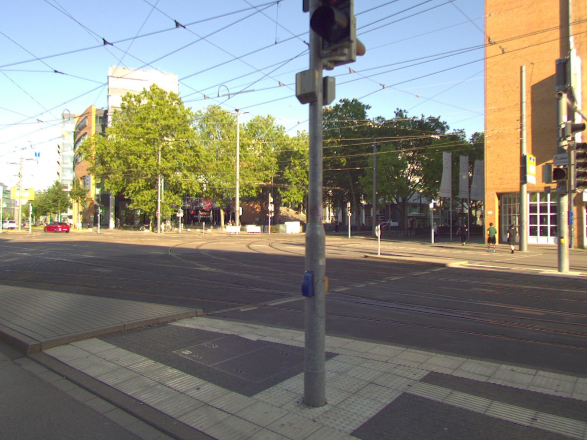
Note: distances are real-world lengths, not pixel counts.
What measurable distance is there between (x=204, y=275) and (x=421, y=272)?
20.4 feet

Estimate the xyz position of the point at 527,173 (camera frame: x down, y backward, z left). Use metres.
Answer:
(-2.90, -28.08, -14.68)

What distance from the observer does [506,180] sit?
32.9 meters

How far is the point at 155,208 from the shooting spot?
191ft

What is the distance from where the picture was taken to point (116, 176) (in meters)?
56.2

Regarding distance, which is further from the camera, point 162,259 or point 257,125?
point 257,125

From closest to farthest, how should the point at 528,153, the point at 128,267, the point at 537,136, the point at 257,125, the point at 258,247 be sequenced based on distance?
the point at 128,267 → the point at 258,247 → the point at 528,153 → the point at 537,136 → the point at 257,125

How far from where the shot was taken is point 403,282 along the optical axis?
10.5 metres

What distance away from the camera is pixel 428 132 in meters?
61.9

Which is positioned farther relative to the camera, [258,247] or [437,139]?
[437,139]

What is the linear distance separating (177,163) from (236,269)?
156 feet

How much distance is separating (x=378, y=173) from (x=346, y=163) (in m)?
15.7

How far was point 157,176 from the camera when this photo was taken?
56.7 meters

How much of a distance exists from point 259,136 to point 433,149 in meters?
30.7

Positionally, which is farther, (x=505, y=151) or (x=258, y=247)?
(x=505, y=151)

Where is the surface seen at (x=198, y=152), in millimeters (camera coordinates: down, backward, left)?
(-9202, -59153, 13420)

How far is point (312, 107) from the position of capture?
10.8 ft

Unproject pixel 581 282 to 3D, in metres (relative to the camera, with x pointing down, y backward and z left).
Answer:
(1.47, -11.05, -6.98)

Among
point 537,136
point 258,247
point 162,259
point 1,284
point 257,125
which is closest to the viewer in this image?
point 1,284

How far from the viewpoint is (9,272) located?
11.2 meters

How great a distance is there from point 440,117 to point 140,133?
138 ft

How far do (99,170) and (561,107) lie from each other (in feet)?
171

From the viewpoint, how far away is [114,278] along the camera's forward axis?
1050 cm
